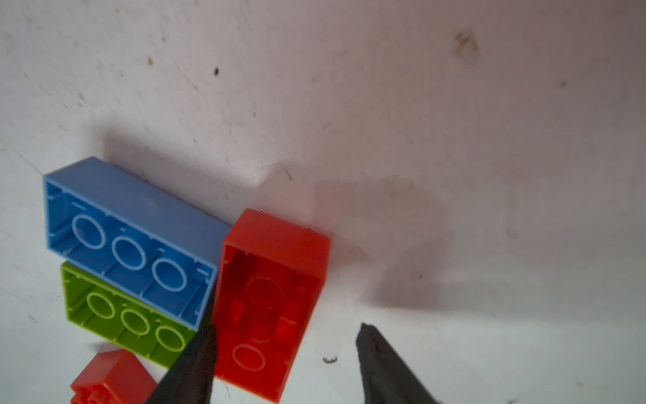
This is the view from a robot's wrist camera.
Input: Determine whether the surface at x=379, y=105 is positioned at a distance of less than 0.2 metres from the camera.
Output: yep
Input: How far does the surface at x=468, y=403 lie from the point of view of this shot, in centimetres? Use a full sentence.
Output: Looking through the camera, the surface at x=468, y=403 is about 12.9 centimetres away.
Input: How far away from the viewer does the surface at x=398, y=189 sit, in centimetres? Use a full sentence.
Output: Measured from the camera, the surface at x=398, y=189 is 9.1 centimetres away.
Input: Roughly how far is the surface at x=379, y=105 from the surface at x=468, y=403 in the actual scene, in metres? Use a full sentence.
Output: The surface at x=379, y=105 and the surface at x=468, y=403 are 0.122 metres apart.
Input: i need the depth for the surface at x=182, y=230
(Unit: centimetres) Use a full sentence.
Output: The estimated depth of the surface at x=182, y=230 from the camera is 8.7 centimetres.
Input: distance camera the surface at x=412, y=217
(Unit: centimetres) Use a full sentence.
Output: From the lens, the surface at x=412, y=217 is about 9.5 centimetres away.
